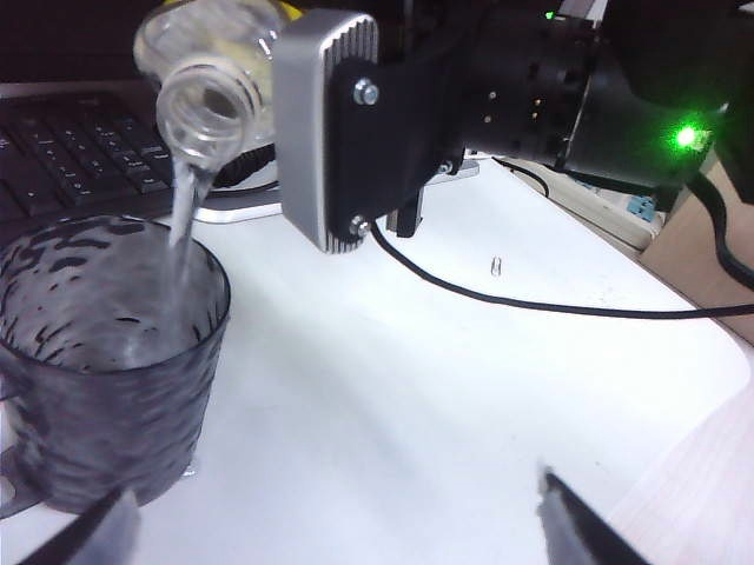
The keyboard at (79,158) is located 32.1 cm from the end effector's fingertips.
